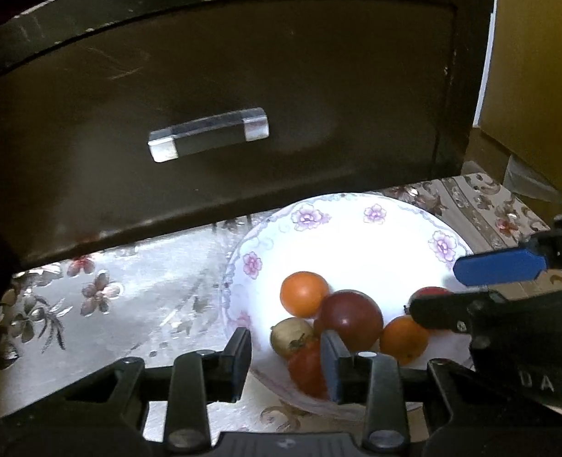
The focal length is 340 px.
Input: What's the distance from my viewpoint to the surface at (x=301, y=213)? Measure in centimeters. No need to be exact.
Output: 27 cm.
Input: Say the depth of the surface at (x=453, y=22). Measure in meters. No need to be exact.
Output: 0.23 m.
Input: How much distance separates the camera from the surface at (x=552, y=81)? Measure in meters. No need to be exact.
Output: 0.52 m.
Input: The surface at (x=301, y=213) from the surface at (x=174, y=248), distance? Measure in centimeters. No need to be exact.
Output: 11 cm.
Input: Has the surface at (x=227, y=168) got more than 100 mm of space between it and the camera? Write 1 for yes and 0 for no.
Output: 1
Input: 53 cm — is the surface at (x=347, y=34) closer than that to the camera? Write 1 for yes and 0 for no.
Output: 1
